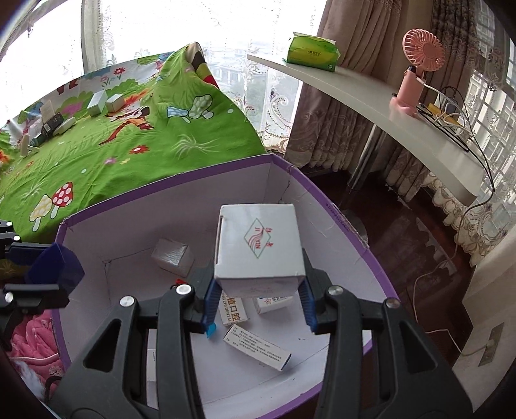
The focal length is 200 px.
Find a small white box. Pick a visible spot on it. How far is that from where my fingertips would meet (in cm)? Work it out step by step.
Where the fingertips would meet: at (262, 255), depth ≈ 12.9 cm
Small white box: at (258, 253), depth ≈ 8.8 cm
Ahead = object depth - fingertip depth = 8.8 - 12.9 = -4.1 cm
Right of the fingertips ≈ -0.2 cm
Down from the fingertips ≈ -1.2 cm
Distance = √(ahead² + right² + down²) = √((-4.1)² + (-0.2)² + (-1.2)²) = 4.3 cm
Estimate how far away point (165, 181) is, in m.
0.21
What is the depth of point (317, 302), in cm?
7.2
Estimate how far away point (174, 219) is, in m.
0.25
